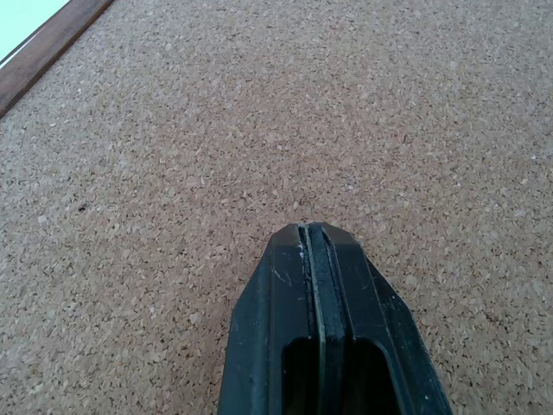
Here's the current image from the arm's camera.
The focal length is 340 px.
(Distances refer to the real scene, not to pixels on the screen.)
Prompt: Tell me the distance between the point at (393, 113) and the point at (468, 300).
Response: 7.3 centimetres

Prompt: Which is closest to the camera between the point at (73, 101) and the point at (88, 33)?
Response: the point at (73, 101)

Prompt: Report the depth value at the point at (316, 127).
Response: 12.9 centimetres

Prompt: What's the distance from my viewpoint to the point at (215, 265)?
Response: 10.3 centimetres

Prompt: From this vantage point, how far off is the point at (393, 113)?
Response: 13.1 centimetres

